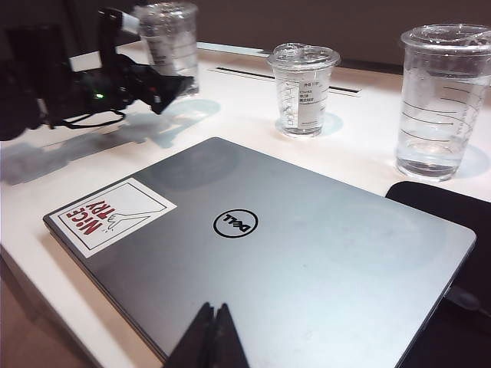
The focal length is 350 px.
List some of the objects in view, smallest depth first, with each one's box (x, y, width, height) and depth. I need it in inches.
- black mouse pad: [386, 182, 105, 186]; 8.7 in
- silver Dell laptop: [44, 138, 431, 230]; 10.0 in
- clear plastic cup: [396, 24, 95, 157]; 12.3 in
- clear plastic cup: [268, 43, 72, 93]; 17.0 in
- clear plastic cup: [133, 2, 66, 92]; 18.1 in

